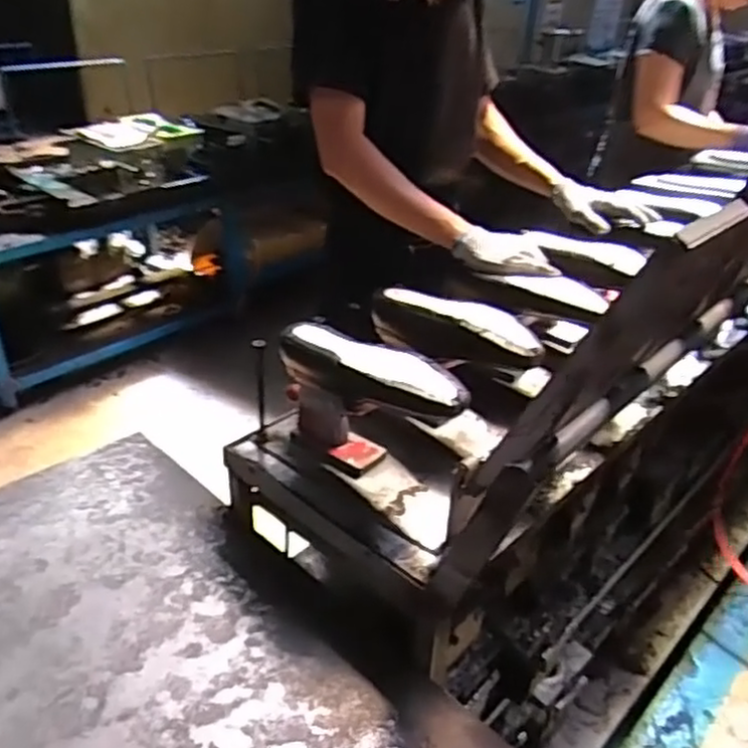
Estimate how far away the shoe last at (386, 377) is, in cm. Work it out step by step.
Opposite edges: (278, 346), (468, 406)
Physical size ≈ 25.8 cm
Size in the image = √((468 − 278)² + (406 − 346)²) = 199 px
Focal length ≈ 720 px
Distance = focal length × physical size ÷ size in the image = 720 × 25.8 ÷ 199 = 93.3 cm
